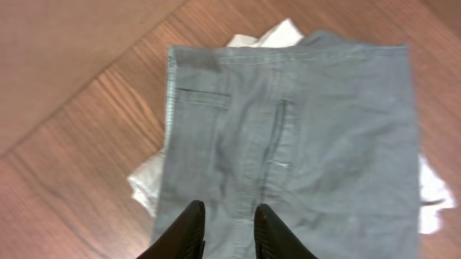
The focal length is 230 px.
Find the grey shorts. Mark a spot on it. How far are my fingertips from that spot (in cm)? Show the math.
Where the fingertips would meet: at (228, 213), depth ≈ 9.5 cm
Grey shorts: at (292, 129), depth ≈ 28.8 cm
Forward = object depth − fingertip depth = 28.8 − 9.5 = 19.3 cm
Right of the fingertips ≈ 7.6 cm
Down from the fingertips ≈ -3.5 cm
Total distance = √(forward² + right² + down²) = √(19.3² + 7.6² + (-3.5)²) = 21.0 cm
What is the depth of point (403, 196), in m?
0.289
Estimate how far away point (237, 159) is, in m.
0.279
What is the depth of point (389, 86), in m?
0.310
